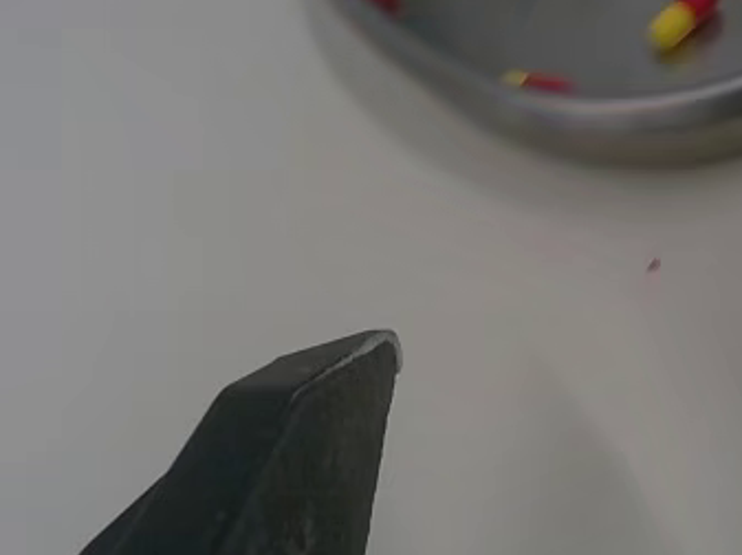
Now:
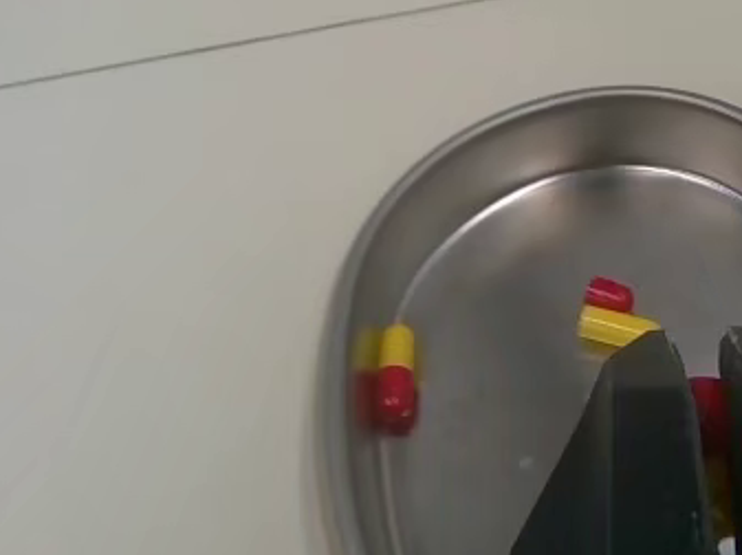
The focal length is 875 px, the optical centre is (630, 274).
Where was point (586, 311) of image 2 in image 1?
out of view
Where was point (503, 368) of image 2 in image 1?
out of view
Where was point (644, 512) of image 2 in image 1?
on the gripper
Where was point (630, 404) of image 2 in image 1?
on the gripper
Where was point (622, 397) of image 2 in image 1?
on the gripper
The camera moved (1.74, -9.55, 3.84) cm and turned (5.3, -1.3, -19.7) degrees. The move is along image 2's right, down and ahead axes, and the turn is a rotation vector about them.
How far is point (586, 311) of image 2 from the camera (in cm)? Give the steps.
In image 1: out of view, so can't triangulate
Estimated depth ≈ 19.6 cm
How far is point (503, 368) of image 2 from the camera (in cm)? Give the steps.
In image 1: out of view, so can't triangulate
Estimated depth ≈ 19.1 cm
